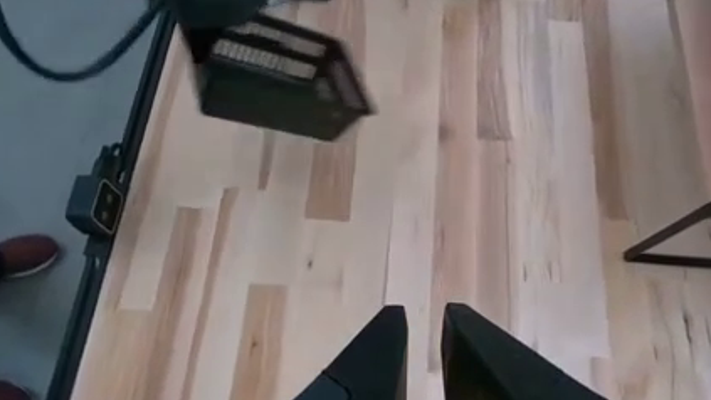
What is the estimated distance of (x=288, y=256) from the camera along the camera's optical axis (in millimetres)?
544

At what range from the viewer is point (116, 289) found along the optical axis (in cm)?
52.6

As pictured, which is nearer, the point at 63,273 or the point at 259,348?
the point at 259,348

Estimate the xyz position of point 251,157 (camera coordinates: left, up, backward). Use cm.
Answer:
(11.1, 4.5, -59.5)

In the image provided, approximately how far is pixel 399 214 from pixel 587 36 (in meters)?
0.34

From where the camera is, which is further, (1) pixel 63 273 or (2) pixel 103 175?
(1) pixel 63 273

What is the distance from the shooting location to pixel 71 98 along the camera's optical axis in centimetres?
167.2

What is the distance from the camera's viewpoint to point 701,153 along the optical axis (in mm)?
434

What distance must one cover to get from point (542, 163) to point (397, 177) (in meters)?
0.16

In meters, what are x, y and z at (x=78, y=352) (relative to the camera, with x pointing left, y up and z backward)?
(0.255, -0.140, -0.500)

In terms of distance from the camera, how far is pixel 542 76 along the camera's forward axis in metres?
0.65

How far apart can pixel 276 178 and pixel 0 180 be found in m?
1.32

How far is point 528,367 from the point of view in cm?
7.5

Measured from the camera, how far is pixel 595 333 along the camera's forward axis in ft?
1.68

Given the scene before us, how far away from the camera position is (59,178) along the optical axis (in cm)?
155.0

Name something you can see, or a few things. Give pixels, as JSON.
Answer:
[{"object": "black basket", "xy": [278, 76]}]

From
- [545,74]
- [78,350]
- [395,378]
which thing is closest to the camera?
[395,378]

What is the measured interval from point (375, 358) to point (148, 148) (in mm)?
571
